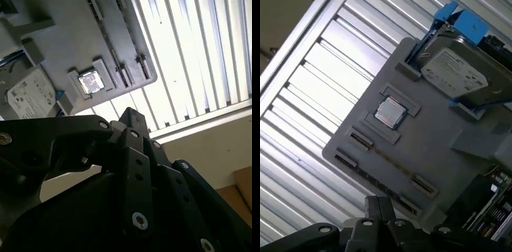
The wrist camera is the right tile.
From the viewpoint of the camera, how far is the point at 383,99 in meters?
0.360

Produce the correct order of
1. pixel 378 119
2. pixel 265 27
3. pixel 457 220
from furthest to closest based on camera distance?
pixel 265 27
pixel 378 119
pixel 457 220

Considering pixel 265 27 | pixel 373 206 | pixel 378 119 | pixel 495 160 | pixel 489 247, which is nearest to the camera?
pixel 489 247

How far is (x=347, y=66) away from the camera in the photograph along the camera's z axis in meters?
0.372

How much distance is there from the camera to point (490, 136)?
0.939 feet

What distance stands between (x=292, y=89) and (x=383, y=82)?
13.1cm

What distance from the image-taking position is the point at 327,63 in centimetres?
36.9

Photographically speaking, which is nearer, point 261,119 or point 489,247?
point 489,247

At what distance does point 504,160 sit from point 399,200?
6.59 inches

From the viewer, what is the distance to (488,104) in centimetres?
31.3

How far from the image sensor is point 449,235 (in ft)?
0.379

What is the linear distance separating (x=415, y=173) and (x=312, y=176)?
0.147 metres

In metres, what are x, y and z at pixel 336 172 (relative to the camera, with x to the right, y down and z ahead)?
(-0.072, 0.067, 0.373)

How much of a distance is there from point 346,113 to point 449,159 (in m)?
0.160

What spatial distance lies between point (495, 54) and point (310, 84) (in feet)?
0.787

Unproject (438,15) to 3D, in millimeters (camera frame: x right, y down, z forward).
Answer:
(43, -91, 225)

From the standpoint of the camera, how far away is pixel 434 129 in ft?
1.240

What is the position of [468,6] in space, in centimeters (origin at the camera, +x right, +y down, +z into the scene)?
(11.5, -16.9, 38.8)

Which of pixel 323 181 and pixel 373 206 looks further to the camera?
pixel 323 181

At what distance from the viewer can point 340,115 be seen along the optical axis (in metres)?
0.372

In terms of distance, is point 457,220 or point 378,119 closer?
point 457,220

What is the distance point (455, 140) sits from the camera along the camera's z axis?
1.249 ft

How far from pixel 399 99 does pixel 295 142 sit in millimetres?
158
